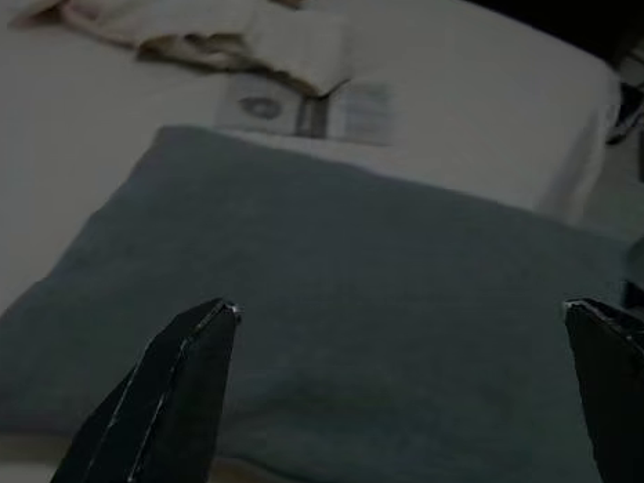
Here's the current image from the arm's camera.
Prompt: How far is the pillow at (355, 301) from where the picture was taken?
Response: 33.5 centimeters.

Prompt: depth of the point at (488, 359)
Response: 32.6 centimeters.

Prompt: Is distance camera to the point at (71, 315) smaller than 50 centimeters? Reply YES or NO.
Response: YES.

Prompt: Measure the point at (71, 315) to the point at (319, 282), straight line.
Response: 14.0 centimeters.

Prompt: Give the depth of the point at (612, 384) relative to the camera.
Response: 8.9 centimeters.

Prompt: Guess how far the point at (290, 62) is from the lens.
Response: 72.9 centimeters.

